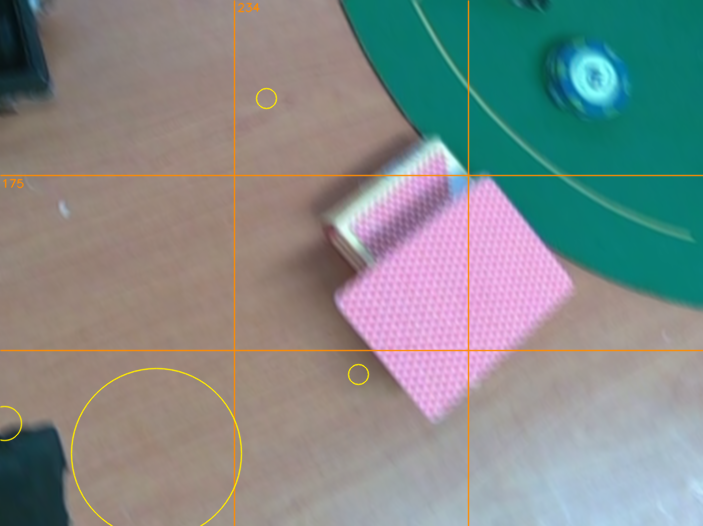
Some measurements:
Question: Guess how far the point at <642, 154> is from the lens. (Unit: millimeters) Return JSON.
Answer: {"result_mm": 373}

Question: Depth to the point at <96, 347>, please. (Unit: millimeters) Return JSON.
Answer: {"result_mm": 306}

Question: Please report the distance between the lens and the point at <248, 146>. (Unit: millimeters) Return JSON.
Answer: {"result_mm": 331}

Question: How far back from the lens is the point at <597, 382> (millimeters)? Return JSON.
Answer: {"result_mm": 351}

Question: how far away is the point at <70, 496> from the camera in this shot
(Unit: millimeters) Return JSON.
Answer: {"result_mm": 297}

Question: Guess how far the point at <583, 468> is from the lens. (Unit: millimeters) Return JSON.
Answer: {"result_mm": 343}

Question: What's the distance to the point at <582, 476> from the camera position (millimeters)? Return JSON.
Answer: {"result_mm": 342}

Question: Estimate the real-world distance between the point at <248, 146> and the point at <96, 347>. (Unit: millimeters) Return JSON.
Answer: {"result_mm": 106}

